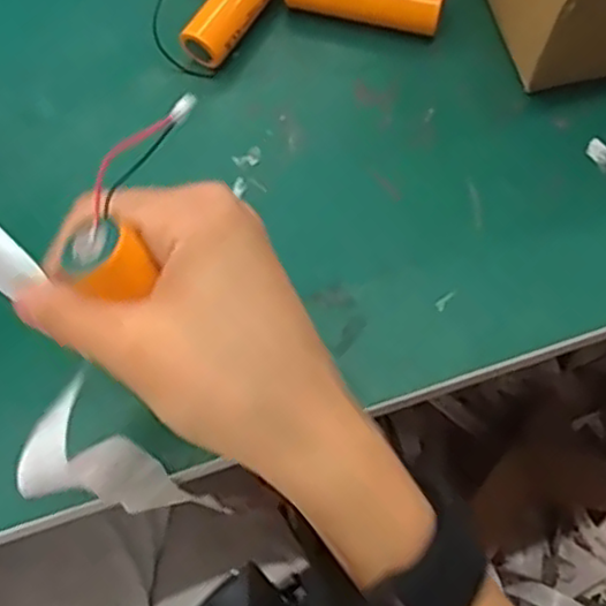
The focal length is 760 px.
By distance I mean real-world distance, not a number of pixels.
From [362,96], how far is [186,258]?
0.163 meters

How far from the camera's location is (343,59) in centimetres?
34.5

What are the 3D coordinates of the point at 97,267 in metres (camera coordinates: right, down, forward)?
(-0.056, -0.010, 0.207)

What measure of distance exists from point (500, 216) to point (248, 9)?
147 millimetres

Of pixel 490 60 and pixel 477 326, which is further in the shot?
pixel 490 60

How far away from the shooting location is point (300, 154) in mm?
330

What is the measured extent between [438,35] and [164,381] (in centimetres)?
22.6

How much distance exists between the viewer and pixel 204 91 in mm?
347

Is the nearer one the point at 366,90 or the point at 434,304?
the point at 434,304

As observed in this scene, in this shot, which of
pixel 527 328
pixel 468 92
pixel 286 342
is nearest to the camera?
pixel 286 342

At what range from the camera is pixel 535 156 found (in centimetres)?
32.7

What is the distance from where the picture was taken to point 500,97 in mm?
334

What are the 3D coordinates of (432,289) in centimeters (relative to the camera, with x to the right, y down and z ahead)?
(5.3, -0.6, 30.9)

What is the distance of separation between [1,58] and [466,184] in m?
0.233

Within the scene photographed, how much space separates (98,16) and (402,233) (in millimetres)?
190

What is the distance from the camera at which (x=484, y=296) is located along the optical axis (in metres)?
0.308

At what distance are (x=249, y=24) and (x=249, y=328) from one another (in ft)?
0.622

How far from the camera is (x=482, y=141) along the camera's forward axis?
0.329 m

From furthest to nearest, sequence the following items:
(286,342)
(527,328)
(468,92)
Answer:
(468,92) > (527,328) > (286,342)

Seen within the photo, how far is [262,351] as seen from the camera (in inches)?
8.23

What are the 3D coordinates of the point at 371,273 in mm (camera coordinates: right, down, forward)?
(28, -12, 311)

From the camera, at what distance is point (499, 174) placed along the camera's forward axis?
1.065ft
